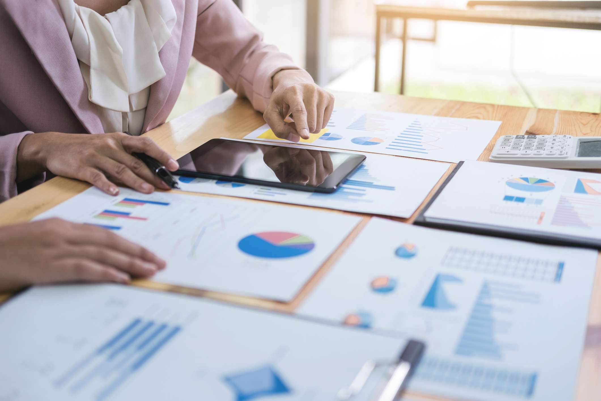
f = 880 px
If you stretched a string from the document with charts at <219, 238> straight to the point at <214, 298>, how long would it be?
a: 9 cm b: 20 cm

a

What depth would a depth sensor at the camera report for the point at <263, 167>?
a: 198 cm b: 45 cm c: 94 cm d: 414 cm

c

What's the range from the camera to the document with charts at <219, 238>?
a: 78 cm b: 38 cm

a

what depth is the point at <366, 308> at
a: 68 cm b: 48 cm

a

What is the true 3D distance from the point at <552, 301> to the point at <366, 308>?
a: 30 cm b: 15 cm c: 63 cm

b

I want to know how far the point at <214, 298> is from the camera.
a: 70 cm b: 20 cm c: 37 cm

a

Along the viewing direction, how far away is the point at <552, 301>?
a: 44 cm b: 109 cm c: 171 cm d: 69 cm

d

